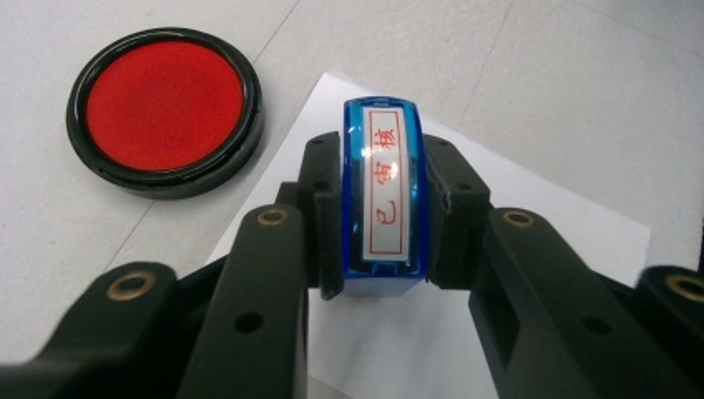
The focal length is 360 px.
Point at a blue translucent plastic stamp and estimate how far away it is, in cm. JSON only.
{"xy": [384, 185], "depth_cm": 9.1}
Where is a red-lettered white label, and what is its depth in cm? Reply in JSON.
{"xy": [387, 206], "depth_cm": 9.1}
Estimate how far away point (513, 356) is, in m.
0.064
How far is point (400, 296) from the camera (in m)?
0.129
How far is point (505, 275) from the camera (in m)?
0.066
